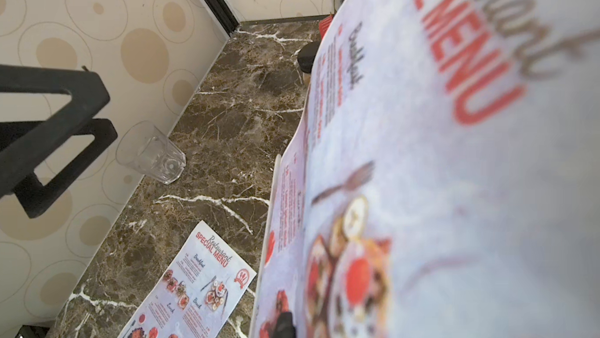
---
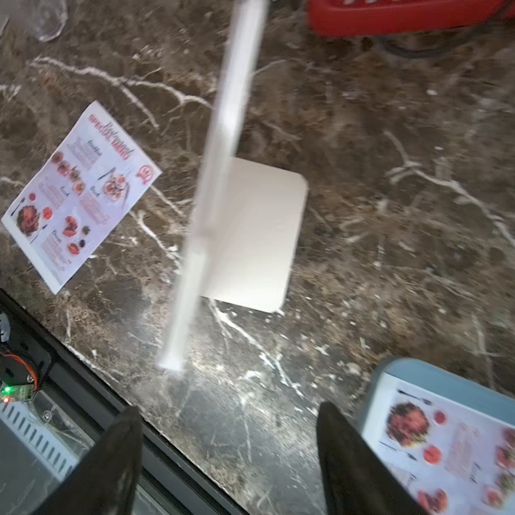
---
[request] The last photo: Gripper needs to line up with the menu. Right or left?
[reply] left
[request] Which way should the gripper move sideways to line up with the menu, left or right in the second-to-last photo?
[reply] left
